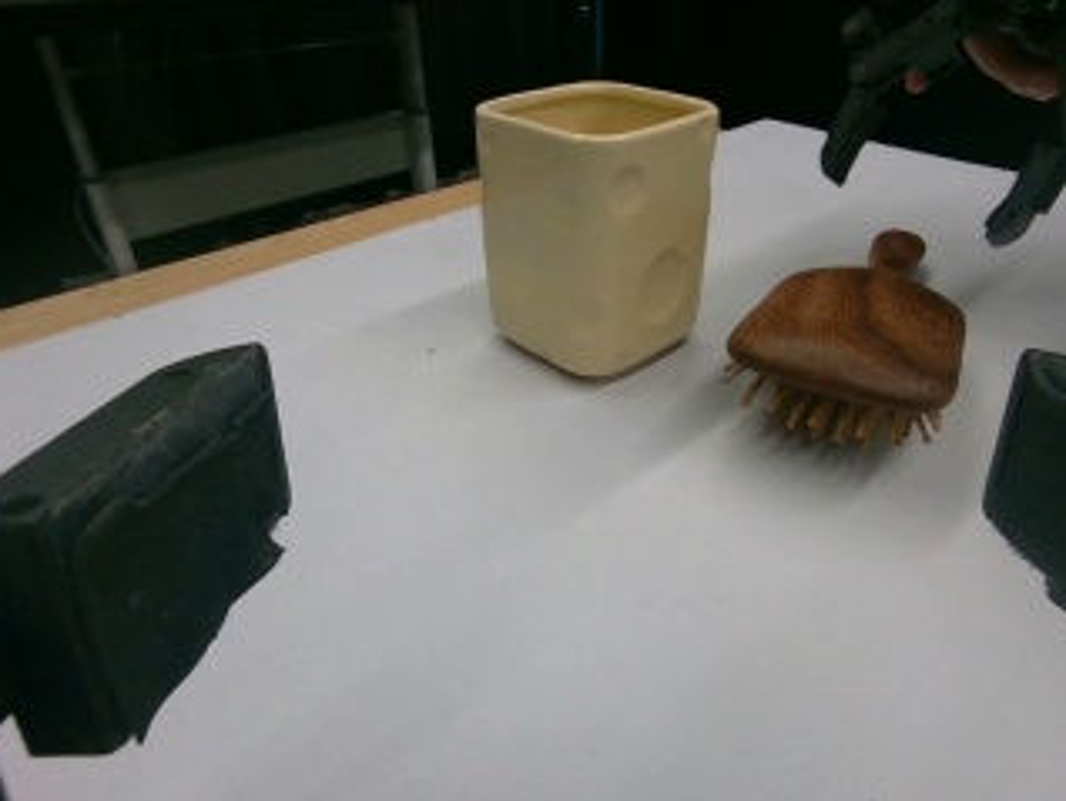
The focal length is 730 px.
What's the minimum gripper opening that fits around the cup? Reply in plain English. Somewhere near 97 mm.
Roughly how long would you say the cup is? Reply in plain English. It's 141 mm long.
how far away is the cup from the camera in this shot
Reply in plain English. That's 265 mm.
